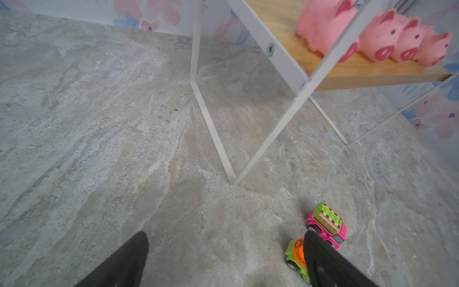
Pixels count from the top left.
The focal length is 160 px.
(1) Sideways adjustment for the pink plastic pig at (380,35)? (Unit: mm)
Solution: 127 right
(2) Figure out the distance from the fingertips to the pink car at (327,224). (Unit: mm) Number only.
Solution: 173
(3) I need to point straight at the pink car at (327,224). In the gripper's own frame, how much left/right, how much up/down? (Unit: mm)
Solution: 129 right, then 85 down
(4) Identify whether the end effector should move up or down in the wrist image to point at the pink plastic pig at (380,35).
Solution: up
